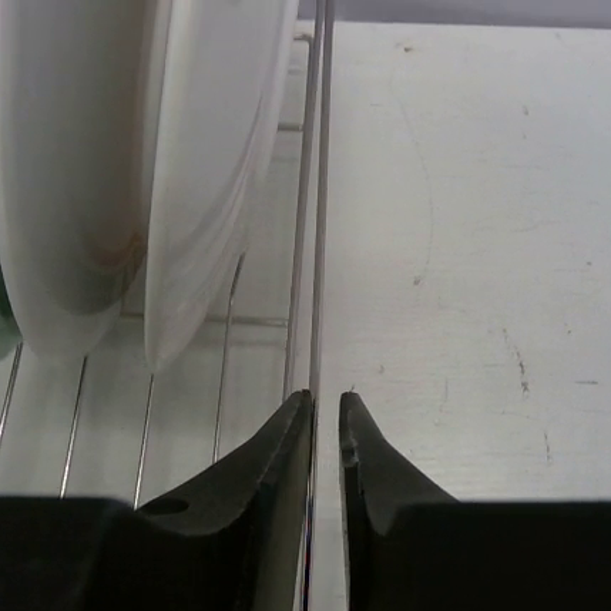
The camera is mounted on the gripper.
Q: Say someone nudges the white plate near (x=200, y=150) straight toward the middle of the picture. Would it slide left or right?
A: right
Q: Which way should the gripper drift, right or left, to bump into the dish rack near (x=26, y=425)?
A: left
